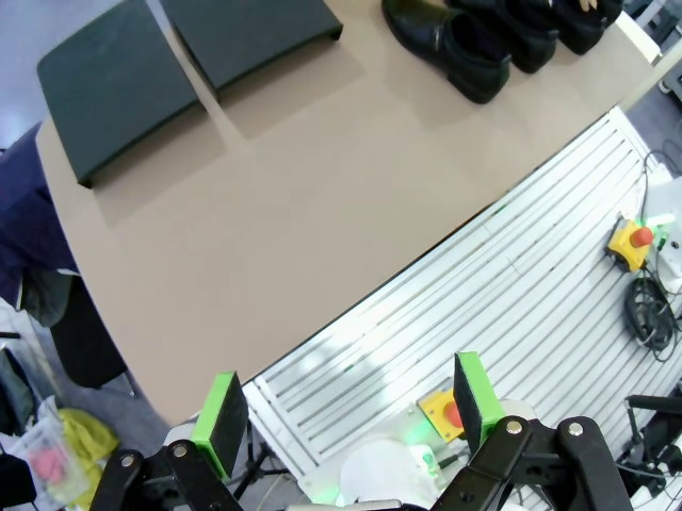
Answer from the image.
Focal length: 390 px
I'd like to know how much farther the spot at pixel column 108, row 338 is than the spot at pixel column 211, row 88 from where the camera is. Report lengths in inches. 17.3 in
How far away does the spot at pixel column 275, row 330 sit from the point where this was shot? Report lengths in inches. 19.5 in
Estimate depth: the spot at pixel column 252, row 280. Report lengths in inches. 19.9 in
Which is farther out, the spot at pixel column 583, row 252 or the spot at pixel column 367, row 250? The spot at pixel column 583, row 252
